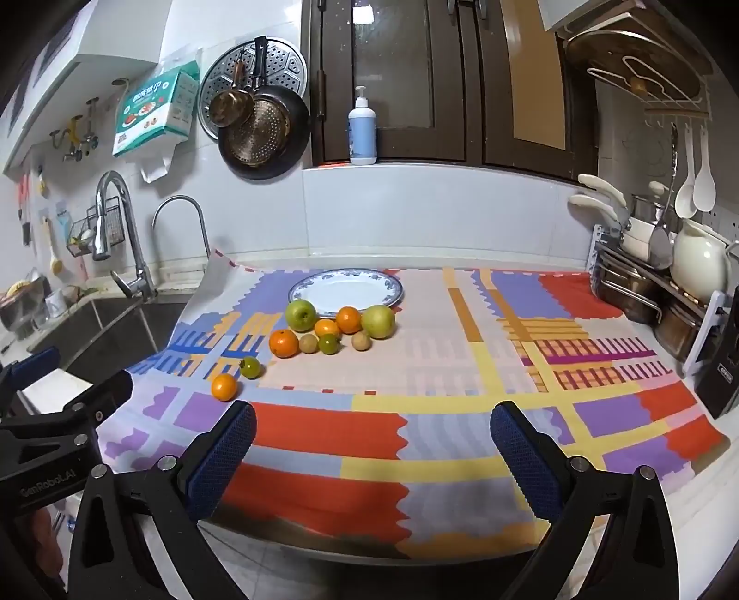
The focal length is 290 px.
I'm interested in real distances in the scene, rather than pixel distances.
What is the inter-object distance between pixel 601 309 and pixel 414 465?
54.2 cm

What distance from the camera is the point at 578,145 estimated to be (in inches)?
19.66

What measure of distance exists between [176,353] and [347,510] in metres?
0.368

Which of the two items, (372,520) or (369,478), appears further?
(369,478)

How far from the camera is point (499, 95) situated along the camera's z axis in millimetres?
473

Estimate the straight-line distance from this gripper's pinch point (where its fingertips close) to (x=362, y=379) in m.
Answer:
0.217

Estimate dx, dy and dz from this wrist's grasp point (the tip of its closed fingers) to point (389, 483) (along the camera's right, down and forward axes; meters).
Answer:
(0.012, 0.108, 0.090)

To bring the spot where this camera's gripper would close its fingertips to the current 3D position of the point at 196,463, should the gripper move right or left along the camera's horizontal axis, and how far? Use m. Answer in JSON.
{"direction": "left", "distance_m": 0.054}

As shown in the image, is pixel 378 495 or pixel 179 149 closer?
pixel 378 495

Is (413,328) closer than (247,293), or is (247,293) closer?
(413,328)

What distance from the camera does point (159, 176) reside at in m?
0.500

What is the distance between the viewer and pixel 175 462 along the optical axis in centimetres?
6.2

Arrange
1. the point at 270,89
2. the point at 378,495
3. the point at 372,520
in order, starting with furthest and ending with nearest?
the point at 270,89
the point at 378,495
the point at 372,520

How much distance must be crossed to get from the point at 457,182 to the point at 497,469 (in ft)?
1.783

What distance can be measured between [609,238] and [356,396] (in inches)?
27.57

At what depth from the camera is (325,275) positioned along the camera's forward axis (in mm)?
618

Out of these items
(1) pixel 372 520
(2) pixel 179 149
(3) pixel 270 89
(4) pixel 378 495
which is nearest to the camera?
(1) pixel 372 520

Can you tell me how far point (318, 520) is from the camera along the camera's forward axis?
7.12 inches

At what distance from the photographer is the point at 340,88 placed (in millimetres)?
503

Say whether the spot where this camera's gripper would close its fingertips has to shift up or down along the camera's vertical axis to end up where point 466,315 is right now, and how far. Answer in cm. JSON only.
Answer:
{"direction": "up", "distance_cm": 4.0}

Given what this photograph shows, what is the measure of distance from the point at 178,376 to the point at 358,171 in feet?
1.696

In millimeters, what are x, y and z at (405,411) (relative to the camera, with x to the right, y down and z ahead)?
(35, 102, 296)

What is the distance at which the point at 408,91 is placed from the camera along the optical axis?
51.4 centimetres

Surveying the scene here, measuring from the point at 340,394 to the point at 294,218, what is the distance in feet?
1.489

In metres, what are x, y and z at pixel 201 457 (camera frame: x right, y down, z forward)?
(-0.053, 0.043, 0.068)

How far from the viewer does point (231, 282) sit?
2.040 feet

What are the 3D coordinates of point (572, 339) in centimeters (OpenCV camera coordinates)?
(33.5, 3.7, 39.4)
